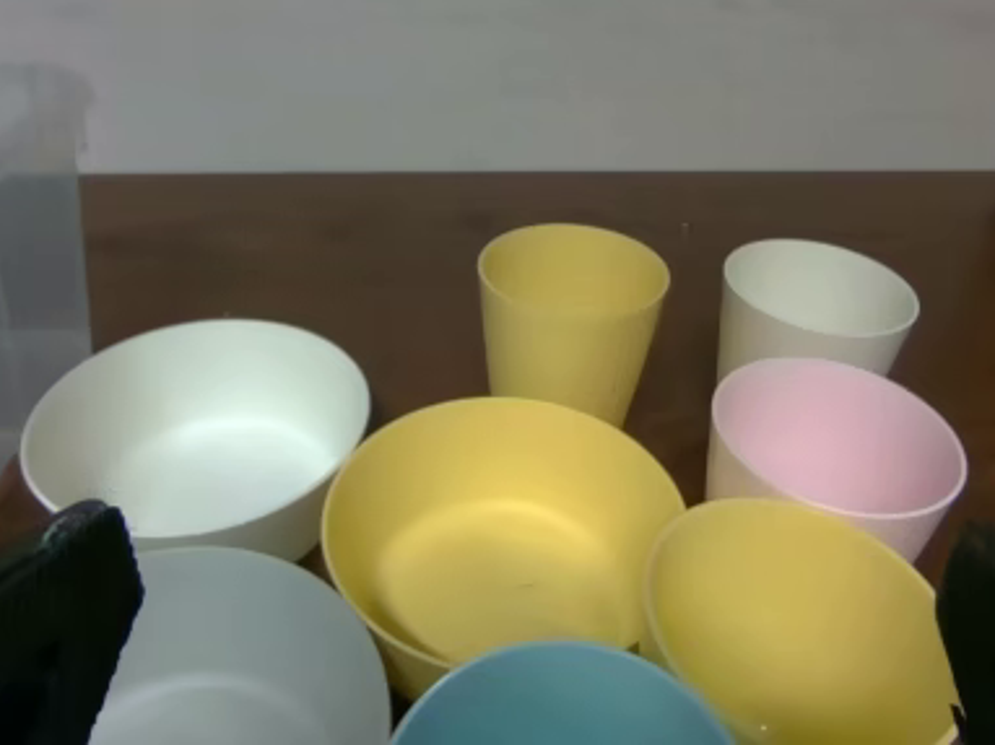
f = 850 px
Operator: Could you say whether the pink cup near (830, 437) or the light blue cup near (546, 691) is closer to the end effector tips?
Robot: the light blue cup
Operator: You're trying to reach the yellow bowl near (500, 502). Move left or right?
Robot: left
Operator: Project the fingertip-to-white bowl near (201, 429) vector onto the approach axis: how long is it?
Robot: roughly 22.4cm
